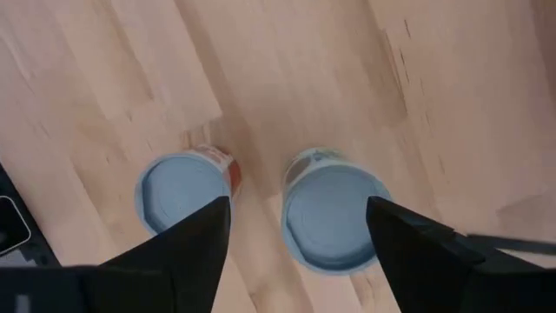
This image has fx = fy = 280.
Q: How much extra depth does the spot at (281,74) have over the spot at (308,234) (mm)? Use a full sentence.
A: The depth of the spot at (281,74) exceeds that of the spot at (308,234) by 59 mm.
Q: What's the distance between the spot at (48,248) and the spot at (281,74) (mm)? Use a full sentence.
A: In the real scene, the spot at (48,248) and the spot at (281,74) are separated by 260 mm, point to point.
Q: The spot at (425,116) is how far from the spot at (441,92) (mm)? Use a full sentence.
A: distance from the spot at (441,92) to the spot at (425,116) is roughly 23 mm
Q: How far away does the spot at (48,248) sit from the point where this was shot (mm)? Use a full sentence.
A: Relative to the camera, the spot at (48,248) sits at a depth of 253 mm.
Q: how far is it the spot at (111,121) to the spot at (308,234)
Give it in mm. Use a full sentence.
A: As the crow flies, the spot at (111,121) to the spot at (308,234) is 186 mm.
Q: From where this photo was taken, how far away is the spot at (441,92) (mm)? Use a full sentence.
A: From where the picture was taken, the spot at (441,92) is about 224 mm away.
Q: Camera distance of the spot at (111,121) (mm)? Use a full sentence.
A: In camera coordinates, the spot at (111,121) has a depth of 233 mm.
